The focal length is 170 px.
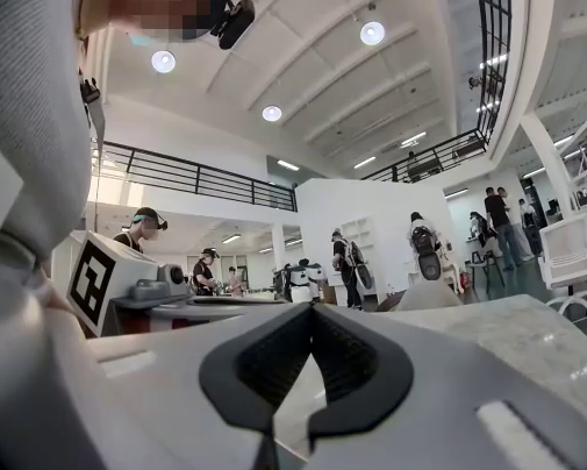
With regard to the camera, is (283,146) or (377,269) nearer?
(377,269)

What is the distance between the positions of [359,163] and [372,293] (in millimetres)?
6437

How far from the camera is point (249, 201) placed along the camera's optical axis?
15.034 ft

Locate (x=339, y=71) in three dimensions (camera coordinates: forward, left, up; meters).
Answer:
(3.673, -1.219, 4.671)

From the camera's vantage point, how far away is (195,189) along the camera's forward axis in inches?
142.98

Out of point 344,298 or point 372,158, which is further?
point 372,158

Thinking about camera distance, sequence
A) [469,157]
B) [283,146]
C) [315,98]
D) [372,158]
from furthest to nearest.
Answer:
[372,158] → [283,146] → [315,98] → [469,157]

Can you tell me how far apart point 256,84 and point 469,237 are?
7.734m

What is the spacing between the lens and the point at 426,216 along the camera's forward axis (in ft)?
9.310

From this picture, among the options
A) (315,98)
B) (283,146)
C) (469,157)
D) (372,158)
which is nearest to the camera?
(469,157)

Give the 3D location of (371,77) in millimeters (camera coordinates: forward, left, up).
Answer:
(3843, -2309, 4874)

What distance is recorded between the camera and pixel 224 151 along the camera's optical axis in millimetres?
4326

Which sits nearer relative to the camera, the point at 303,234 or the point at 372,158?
the point at 303,234

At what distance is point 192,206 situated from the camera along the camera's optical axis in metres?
3.385

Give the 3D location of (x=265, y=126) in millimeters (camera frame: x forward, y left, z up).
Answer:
(5434, 1049, 3746)

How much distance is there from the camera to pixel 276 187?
5.248 metres

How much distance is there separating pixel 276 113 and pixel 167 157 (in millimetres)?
2839

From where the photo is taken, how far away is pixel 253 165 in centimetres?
494.0

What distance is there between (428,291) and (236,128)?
18.935 feet

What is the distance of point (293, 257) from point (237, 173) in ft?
13.694

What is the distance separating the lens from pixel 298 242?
7.256 m

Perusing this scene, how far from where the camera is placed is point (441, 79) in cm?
292.9

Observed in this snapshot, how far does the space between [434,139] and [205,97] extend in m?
8.960
